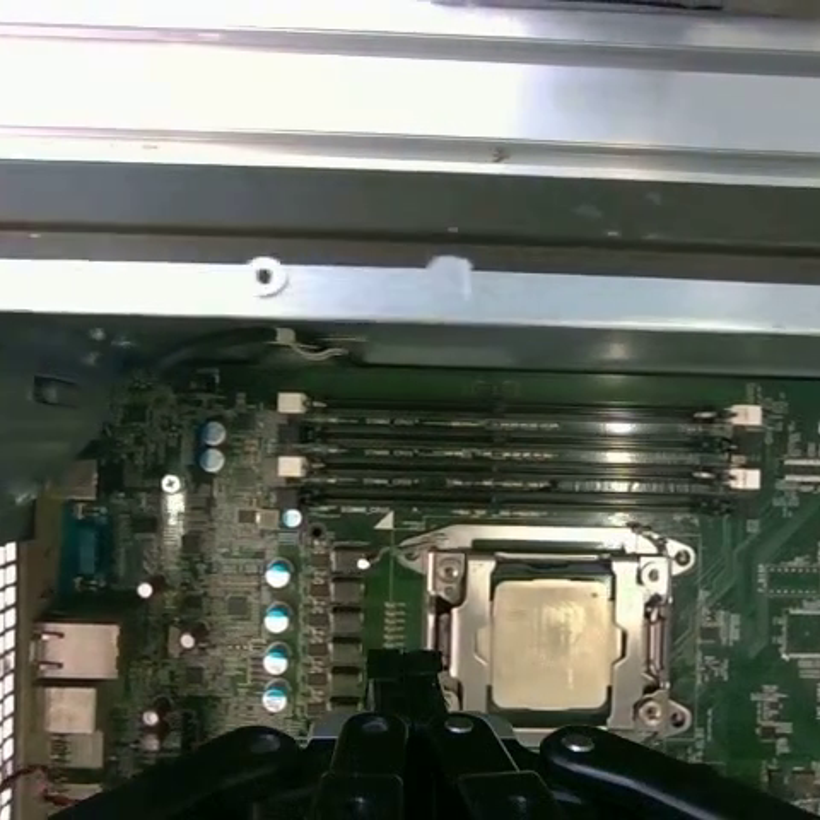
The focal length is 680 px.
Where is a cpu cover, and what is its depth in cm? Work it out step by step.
Location: (550, 550)
Opposite edges: (422, 627), (666, 634)
Size in the image = sqrt((666 - 422)**2 + (634 - 627)**2) = 244 px
True size ~ 8.2 cm
Depth = focal length * true size / size in the image = 680 * 8.2 / 244 = 22.9 cm
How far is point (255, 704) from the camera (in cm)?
22.9
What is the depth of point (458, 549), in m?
0.229
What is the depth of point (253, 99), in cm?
25.9
